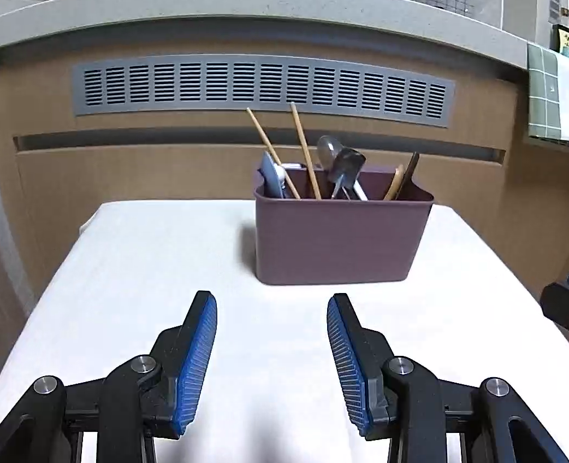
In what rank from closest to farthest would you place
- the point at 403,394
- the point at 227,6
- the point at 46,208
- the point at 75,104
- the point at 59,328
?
the point at 403,394, the point at 59,328, the point at 227,6, the point at 75,104, the point at 46,208

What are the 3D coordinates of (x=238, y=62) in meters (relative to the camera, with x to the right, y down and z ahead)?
(-0.060, -0.228, 0.410)

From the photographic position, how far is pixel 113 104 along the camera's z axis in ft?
1.357

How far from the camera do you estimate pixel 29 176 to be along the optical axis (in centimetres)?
44.7

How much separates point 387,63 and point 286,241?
31.1cm

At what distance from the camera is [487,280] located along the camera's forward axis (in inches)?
14.84

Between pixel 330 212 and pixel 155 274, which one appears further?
pixel 155 274

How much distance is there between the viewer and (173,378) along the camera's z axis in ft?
0.241

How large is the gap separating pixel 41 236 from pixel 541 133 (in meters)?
0.917

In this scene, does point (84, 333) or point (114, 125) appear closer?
point (84, 333)

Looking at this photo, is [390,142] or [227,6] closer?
[227,6]

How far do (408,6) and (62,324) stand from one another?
56.8 cm

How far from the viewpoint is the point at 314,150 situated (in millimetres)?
487

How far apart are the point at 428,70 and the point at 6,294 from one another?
82.8cm

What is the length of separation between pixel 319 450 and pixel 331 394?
52 millimetres

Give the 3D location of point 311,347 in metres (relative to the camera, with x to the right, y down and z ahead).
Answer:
(0.024, 0.103, 0.286)

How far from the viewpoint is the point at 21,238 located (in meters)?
0.502

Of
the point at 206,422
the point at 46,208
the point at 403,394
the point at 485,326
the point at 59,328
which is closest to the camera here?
the point at 403,394

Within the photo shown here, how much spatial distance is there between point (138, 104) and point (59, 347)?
33.8 centimetres

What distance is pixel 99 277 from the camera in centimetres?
33.3

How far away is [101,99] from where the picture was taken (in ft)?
1.337

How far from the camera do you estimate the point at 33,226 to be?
493 millimetres

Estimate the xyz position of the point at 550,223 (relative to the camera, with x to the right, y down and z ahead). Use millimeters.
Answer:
(640, -7, 620)
